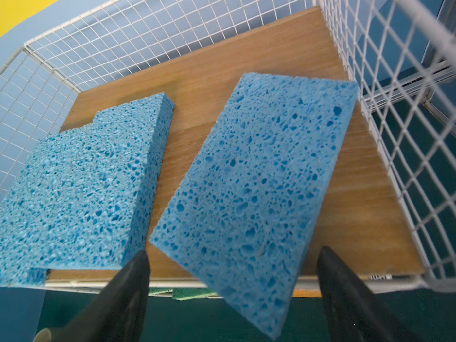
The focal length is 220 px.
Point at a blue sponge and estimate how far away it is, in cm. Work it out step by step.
Pixel: (234, 228)
Endpoints: (214, 290), (283, 76)
Size in the image = √((283 - 214)² + (290 - 76)²) = 225 px
Physical size ≈ 11.9 cm
Distance from the camera = focal length × physical size / size in the image = 220 × 11.9 / 225 = 11.6 cm
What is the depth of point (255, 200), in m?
0.11
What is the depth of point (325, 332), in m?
0.39
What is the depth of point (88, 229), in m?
0.14
